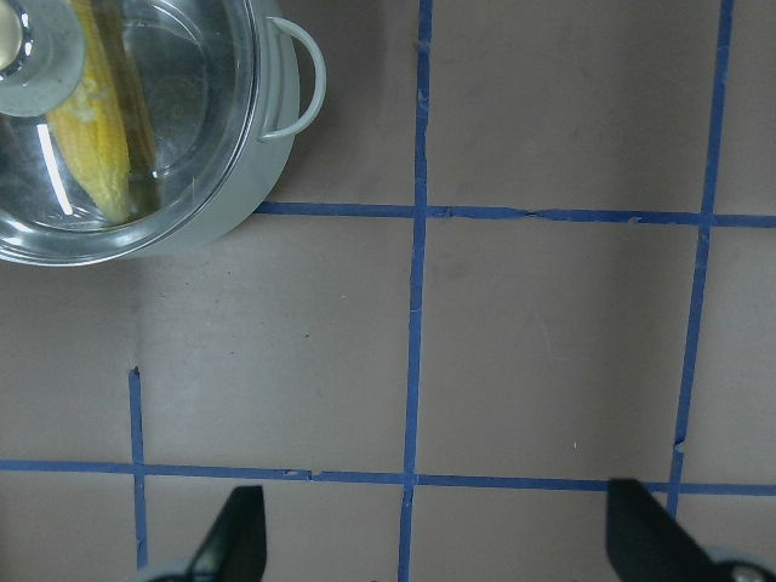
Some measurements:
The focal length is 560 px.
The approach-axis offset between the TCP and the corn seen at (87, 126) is 0.233 metres.
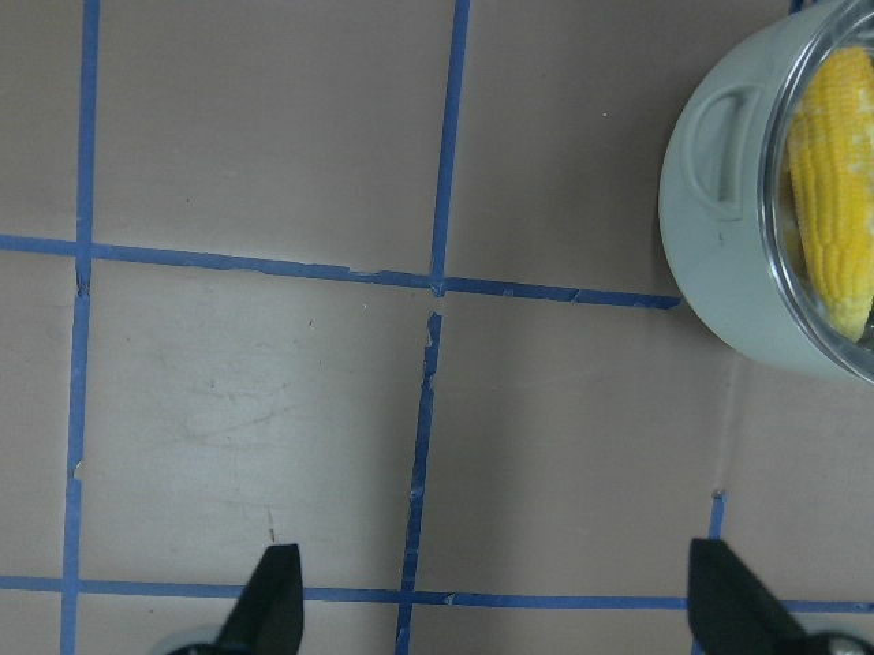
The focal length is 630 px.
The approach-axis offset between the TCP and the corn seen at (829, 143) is 0.239 metres.
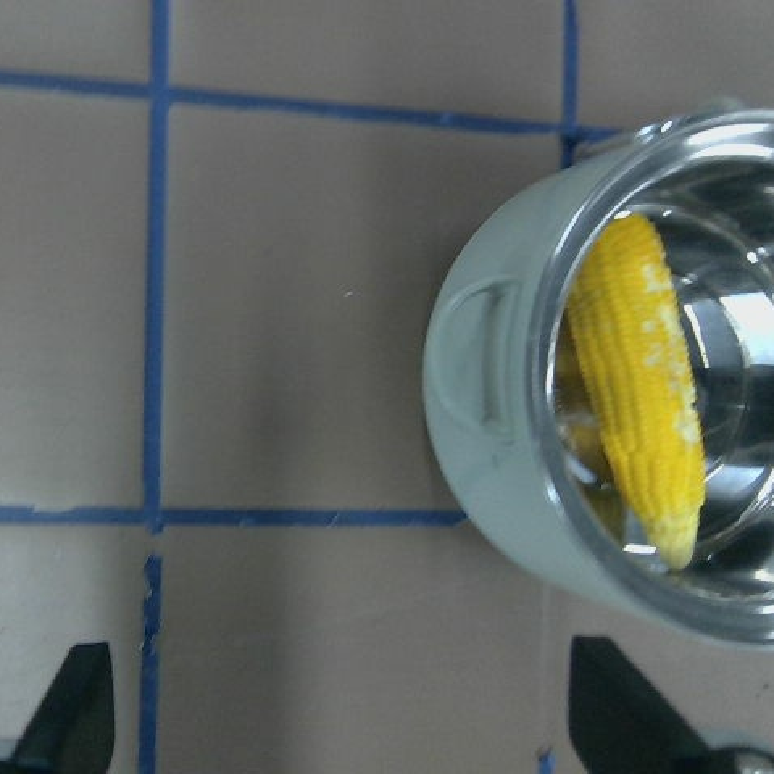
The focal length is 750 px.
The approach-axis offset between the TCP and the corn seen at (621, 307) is 0.208 metres.
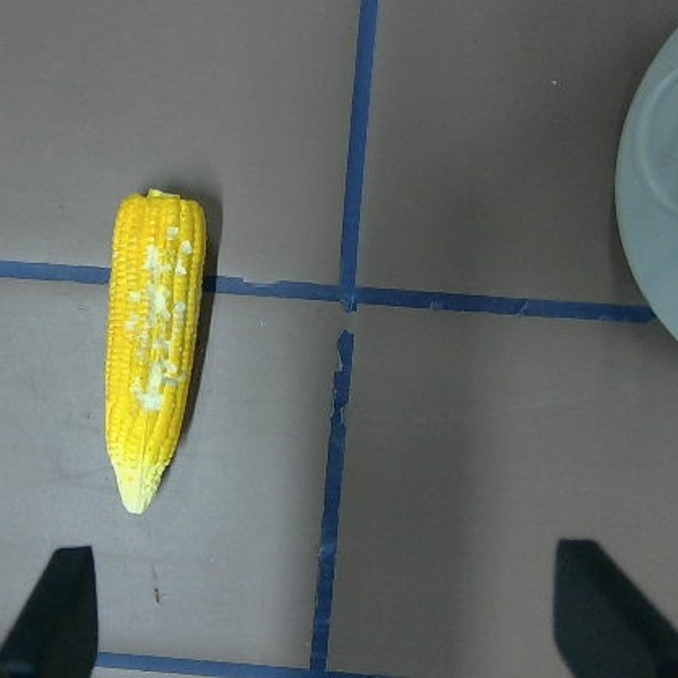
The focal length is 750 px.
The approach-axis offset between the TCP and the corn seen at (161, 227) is 0.247 metres.
